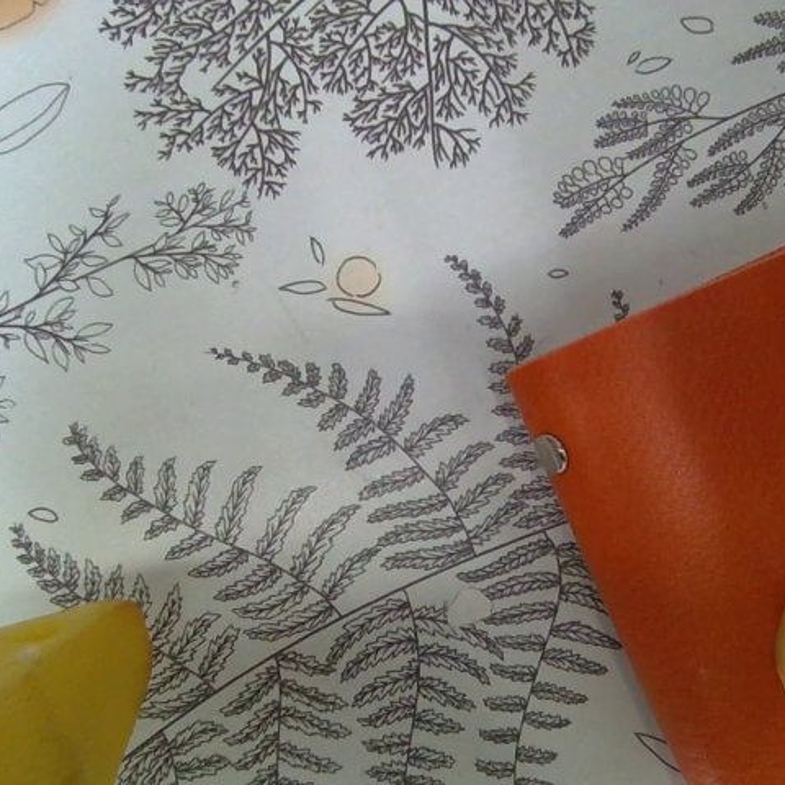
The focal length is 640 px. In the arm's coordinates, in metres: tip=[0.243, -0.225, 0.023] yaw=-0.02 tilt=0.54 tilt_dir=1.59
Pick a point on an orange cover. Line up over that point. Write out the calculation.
Orange cover: at (764, 432)
Where the gripper would land: (465, 607)
Gap right in the picture ~ 0.043 m
Gap up in the picture ~ 0.028 m
Picture right, in the arm's axes = (cos(yaw), sin(yaw)) = (cos(-0.02), sin(-0.02)) = (1.000, -0.020)
Picture up, in the arm's axes = (-sin(yaw), cos(yaw)) = (0.020, 1.000)
Move = gap right * picture right + gap up * picture up = 0.043 * (1.000, -0.020) + 0.028 * (0.020, 1.000) = (0.044, 0.027) m
New position = tip + move = (0.243, -0.225) + (0.044, 0.027) = (0.287, -0.198) m
Distance to move = sqrt(0.044**2 + 0.027**2) = 0.052 m
Lined up to begin with (within 0.02 m)? 0.052 >= 0.02, so no
